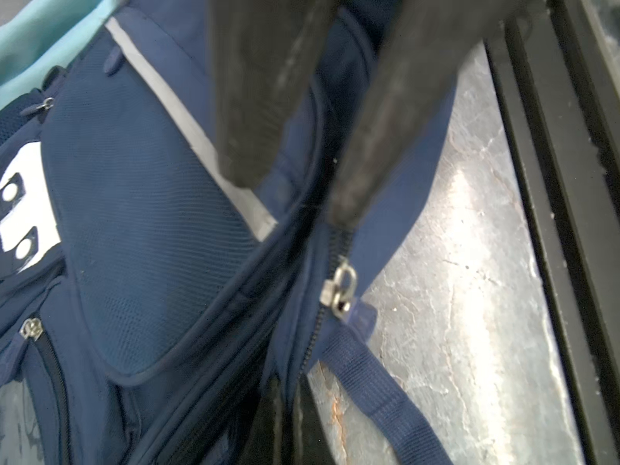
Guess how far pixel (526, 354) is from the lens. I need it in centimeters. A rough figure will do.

16 centimeters.

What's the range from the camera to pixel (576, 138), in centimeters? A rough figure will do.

18 centimeters.

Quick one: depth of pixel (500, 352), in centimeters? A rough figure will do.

16 centimeters.

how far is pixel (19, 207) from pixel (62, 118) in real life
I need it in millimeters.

74 millimeters.

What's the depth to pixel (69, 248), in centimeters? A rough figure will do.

14 centimeters.

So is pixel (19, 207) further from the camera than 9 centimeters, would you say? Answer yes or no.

Yes.

